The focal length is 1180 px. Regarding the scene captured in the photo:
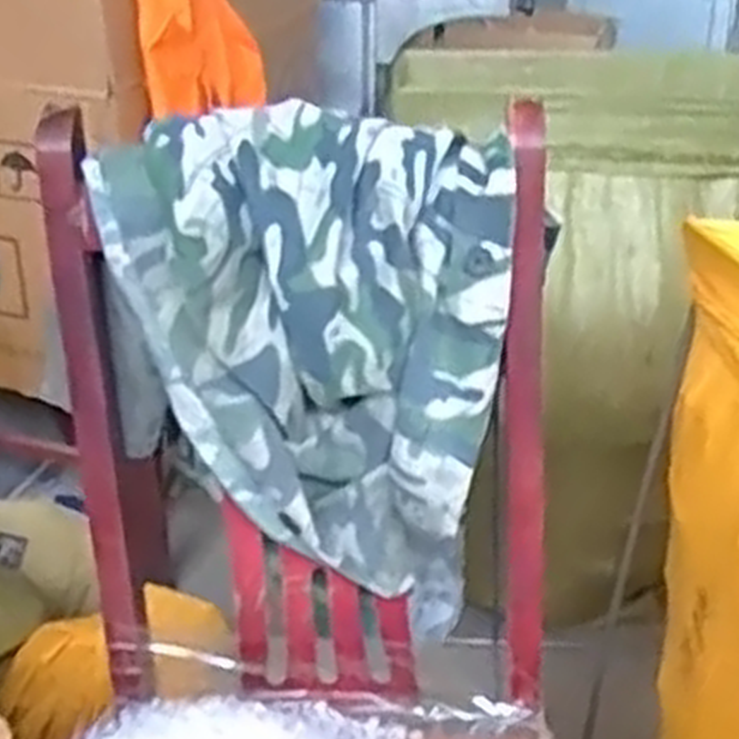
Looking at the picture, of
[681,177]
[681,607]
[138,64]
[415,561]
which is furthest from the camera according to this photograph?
[681,177]

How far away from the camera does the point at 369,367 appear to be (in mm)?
773

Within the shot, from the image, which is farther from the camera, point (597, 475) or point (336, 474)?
point (597, 475)

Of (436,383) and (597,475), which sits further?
(597,475)

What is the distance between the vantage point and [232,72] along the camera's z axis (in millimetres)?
1470

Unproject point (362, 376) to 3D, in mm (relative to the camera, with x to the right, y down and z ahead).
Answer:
(-4, 5, 773)

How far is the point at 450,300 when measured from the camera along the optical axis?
79.7 centimetres

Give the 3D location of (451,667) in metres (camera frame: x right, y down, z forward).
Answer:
(0.069, 0.251, 0.981)

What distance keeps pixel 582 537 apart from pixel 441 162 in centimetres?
102.2

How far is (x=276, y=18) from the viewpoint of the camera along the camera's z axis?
1645mm

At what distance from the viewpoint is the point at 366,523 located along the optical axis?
846mm

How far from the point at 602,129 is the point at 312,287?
0.892 metres

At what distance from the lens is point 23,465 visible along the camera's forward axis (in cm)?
199.1

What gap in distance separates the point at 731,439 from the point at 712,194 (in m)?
0.766

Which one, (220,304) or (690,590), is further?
(690,590)

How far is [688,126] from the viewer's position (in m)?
1.538

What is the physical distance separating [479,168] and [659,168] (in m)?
0.812

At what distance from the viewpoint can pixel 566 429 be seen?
1659 millimetres

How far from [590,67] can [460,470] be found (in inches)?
44.81

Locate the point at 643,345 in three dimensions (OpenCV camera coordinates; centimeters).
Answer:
(37.2, -3.2, 159.3)

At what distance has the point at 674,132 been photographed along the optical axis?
1538 mm

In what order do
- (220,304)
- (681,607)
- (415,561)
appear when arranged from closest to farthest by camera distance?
(220,304)
(415,561)
(681,607)

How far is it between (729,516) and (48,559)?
1333 mm
